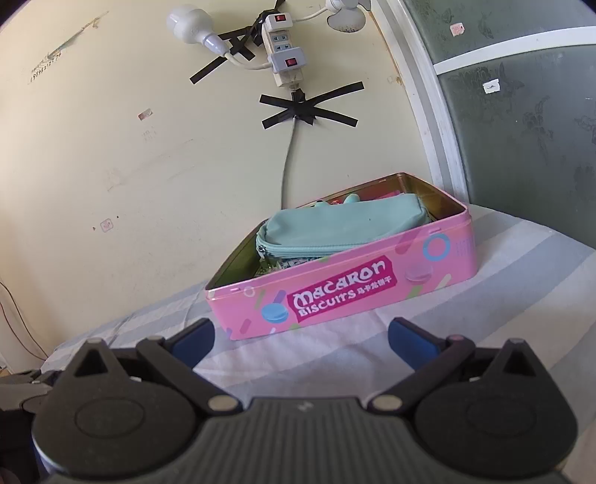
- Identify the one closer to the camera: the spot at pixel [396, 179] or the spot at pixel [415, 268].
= spot at pixel [415, 268]
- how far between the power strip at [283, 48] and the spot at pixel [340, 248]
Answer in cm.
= 41.5
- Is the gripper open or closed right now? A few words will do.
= It is open.
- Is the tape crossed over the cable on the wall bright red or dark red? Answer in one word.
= Black
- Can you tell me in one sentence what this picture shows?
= A gripper faces a pink macaron biscuit tin holding a teal zippered pouch on a striped cloth, with a light bulb and power outlets taped to the wall behind it.
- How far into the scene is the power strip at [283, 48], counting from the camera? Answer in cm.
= 41.8
